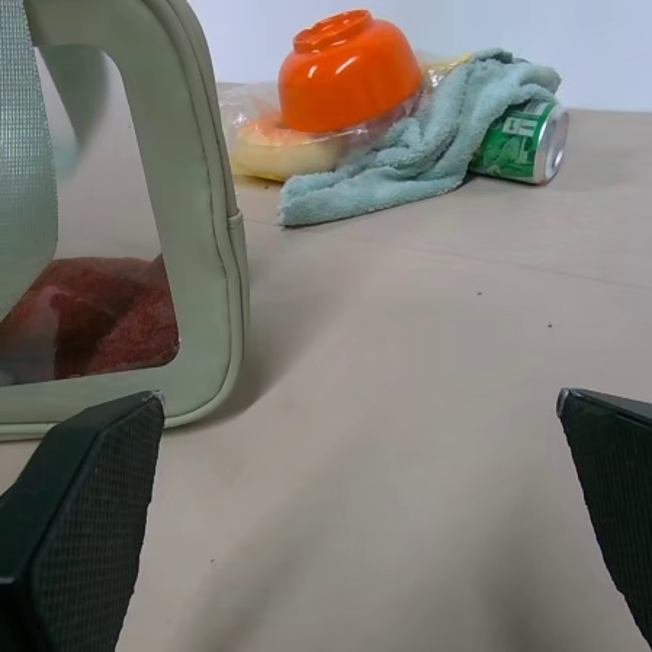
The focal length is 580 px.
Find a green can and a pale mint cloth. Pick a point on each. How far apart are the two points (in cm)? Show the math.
Green can: pixel (522, 148), depth: about 39.2 cm
Pale mint cloth: pixel (421, 159), depth: about 39.1 cm
Gap in the image plane: about 7.0 cm
Depth gap = 39.2 - 39.1 = 0.1 cm
Distance = sqrt(gap in the image plane^2 + depth gap^2) = sqrt(7.0^2 + 0.1^2) = 7.0 cm
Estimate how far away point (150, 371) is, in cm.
20.4
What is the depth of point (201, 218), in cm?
17.9
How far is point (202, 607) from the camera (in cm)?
16.4
